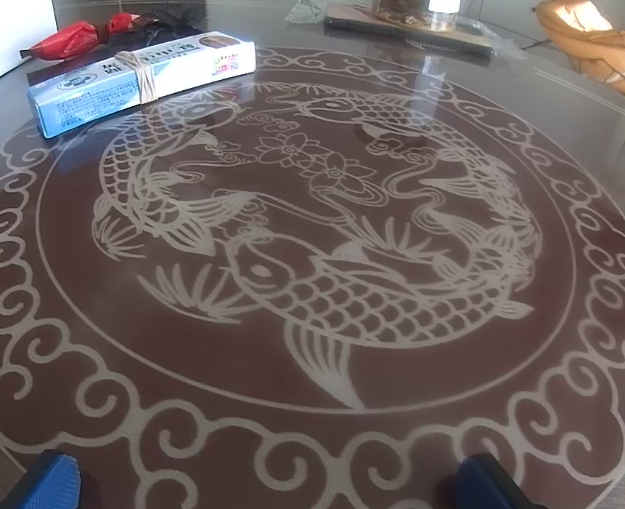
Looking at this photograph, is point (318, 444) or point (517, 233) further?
point (517, 233)

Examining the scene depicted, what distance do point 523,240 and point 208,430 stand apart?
0.502ft

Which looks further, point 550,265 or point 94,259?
point 550,265

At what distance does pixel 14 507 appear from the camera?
0.067 meters

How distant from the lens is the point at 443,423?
121 mm

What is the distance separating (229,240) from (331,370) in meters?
0.066

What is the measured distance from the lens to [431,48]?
363mm

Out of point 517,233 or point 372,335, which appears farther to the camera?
point 517,233

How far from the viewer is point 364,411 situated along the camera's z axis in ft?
0.400

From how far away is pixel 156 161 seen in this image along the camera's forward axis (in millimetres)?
203

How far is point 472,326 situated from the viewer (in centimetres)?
14.8

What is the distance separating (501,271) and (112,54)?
328 millimetres

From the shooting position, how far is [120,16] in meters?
0.317

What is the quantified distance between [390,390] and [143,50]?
25.3 centimetres

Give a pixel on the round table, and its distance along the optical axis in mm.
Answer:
(621,132), 311 mm

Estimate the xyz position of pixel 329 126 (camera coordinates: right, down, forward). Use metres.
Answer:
(0.010, -0.069, 0.235)

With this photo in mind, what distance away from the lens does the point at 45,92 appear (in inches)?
8.26

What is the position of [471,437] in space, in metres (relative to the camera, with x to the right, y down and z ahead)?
(0.048, 0.052, 0.118)
